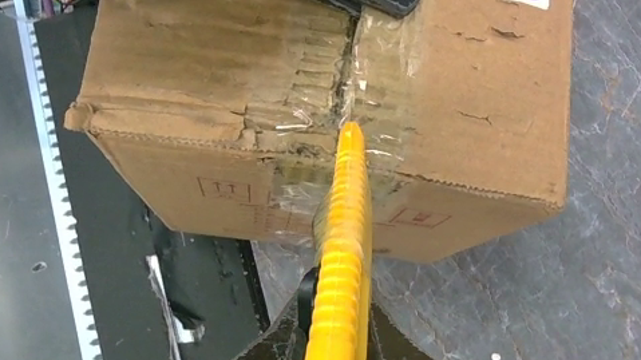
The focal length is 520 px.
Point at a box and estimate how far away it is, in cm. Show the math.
Pixel: (225, 80)
Endpoints: (83, 82), (569, 82)
Span in pixels = 569 - 83 = 486 px
Actual span: about 18.7 cm
Depth = focal length * actual span / span in pixels = 520 * 18.7 / 486 = 20.0 cm
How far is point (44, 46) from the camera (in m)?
0.41
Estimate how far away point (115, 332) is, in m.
0.37
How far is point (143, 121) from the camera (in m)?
0.19
